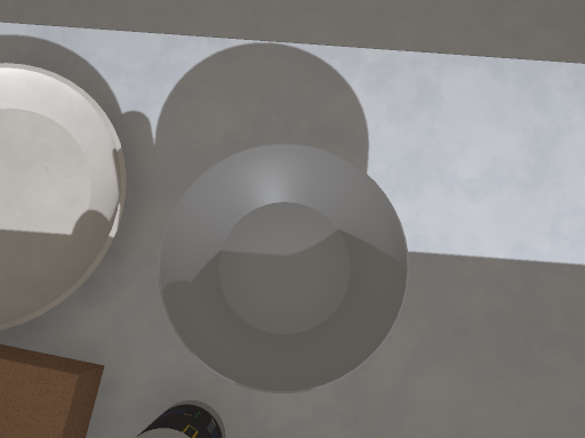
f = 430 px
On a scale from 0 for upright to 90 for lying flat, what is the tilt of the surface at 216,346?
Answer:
Approx. 34°.
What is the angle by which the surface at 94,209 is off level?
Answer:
Approx. 15°.
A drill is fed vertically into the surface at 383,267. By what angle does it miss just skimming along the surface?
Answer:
Approx. 35°.
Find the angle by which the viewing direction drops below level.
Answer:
Approx. 79°.
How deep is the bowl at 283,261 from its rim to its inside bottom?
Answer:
Approx. 5.1 centimeters.
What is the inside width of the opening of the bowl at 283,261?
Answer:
Approx. 18.1 centimeters.
